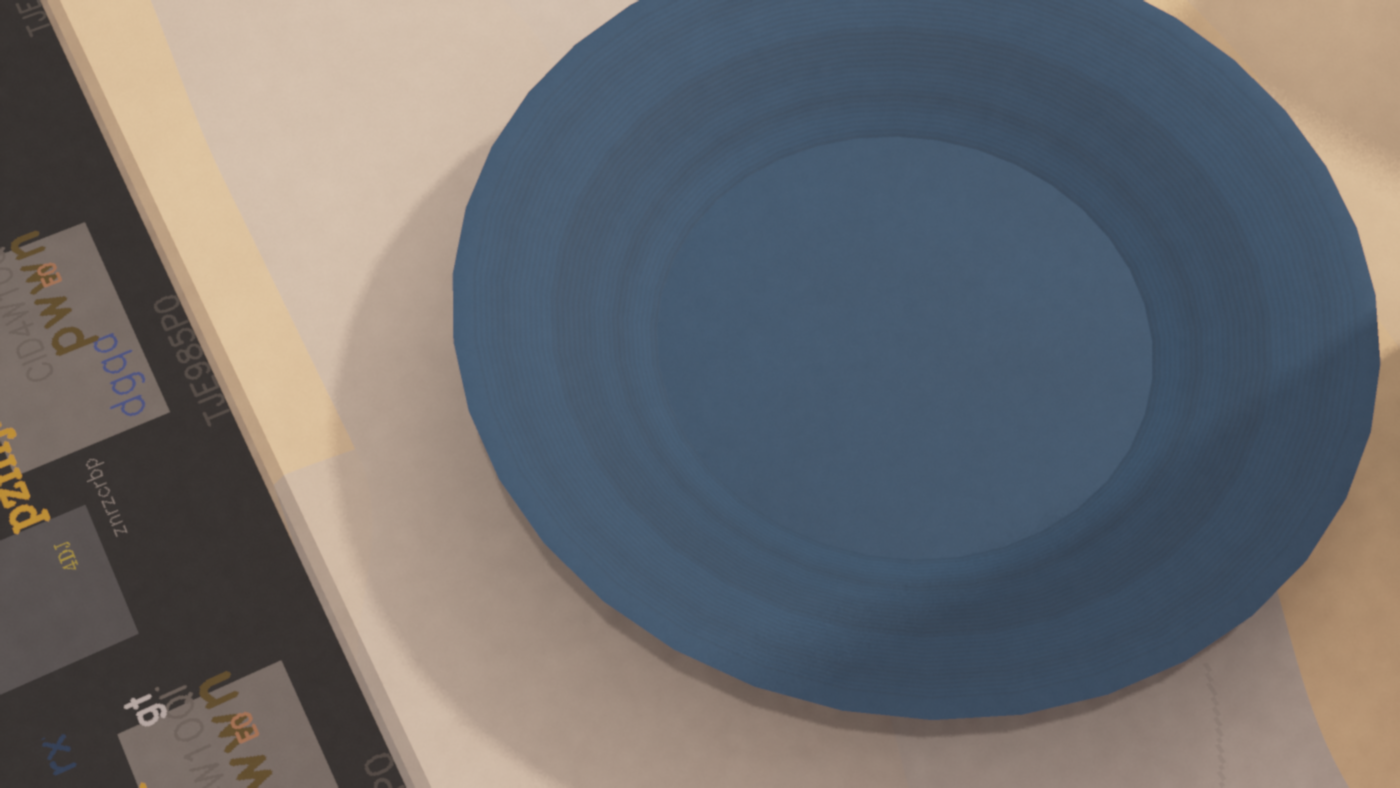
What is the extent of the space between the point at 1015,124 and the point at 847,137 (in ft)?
0.093

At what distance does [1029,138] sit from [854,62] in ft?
0.106

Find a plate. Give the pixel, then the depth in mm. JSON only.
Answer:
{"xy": [917, 341], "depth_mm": 328}

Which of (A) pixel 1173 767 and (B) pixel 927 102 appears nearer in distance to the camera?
(A) pixel 1173 767

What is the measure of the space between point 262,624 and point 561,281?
31.38 inches

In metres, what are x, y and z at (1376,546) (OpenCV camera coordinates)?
(0.104, 0.023, 0.316)

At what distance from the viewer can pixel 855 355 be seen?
32.7 centimetres

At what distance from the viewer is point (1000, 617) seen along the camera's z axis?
29.6cm

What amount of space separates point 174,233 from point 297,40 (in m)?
0.045

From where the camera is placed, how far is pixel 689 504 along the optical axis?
30.8 centimetres

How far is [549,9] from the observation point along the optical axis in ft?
1.204

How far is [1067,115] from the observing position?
13.57 inches

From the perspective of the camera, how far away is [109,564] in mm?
1096

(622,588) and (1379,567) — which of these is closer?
(622,588)

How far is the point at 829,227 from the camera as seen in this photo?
0.339 meters

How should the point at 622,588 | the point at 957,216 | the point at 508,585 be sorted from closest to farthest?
the point at 622,588
the point at 508,585
the point at 957,216

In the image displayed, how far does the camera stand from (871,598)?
300 mm

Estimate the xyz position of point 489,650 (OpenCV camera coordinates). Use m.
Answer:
(-0.031, 0.038, 0.305)
